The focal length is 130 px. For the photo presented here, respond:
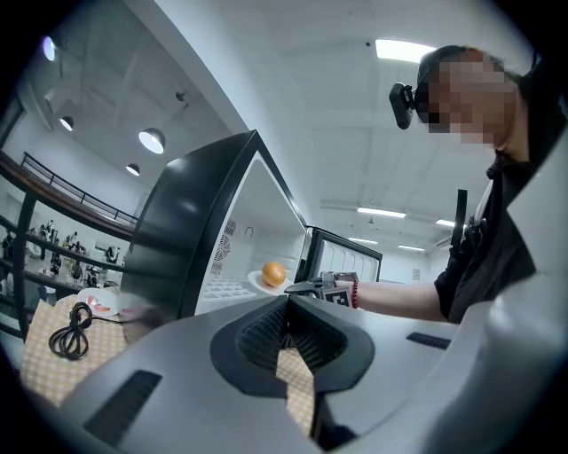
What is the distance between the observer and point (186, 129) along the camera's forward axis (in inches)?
80.71

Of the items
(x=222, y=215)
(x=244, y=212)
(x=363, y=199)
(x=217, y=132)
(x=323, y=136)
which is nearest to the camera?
(x=222, y=215)

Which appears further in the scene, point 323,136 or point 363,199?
point 363,199

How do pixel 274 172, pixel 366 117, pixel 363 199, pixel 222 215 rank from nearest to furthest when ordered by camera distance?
pixel 222 215 → pixel 274 172 → pixel 366 117 → pixel 363 199

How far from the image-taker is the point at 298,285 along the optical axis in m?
0.339

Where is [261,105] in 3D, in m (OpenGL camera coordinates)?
(-0.280, 1.420, -1.224)

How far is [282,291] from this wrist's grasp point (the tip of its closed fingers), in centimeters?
28.1

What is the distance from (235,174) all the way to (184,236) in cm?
10.3

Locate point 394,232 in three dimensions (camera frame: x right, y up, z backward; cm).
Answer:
(456.6, -20.2, -471.6)

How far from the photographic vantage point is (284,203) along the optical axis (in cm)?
33.2

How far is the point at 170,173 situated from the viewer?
249 millimetres

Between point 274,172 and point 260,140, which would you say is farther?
point 274,172

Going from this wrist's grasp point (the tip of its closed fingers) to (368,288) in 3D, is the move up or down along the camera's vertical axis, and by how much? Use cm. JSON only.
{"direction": "down", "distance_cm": 8.1}

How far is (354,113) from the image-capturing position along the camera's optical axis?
5.993 ft

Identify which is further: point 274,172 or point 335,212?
point 335,212

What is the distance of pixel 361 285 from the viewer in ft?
0.885

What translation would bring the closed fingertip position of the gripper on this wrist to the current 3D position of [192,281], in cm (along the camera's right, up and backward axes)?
(-11.1, -0.6, -1.5)

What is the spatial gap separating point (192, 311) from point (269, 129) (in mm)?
1898

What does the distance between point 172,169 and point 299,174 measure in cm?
260.4

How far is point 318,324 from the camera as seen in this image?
7.0 centimetres

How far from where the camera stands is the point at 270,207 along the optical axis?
0.360 m

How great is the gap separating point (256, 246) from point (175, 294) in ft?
1.439

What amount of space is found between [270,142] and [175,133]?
251.9 cm

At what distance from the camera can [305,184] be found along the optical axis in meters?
3.036

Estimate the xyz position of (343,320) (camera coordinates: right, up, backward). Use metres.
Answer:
(0.033, -0.052, -0.063)

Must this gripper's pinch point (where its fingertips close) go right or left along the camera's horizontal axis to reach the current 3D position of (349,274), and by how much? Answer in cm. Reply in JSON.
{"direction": "right", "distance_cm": 15.9}

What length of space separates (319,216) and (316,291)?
476.2 centimetres
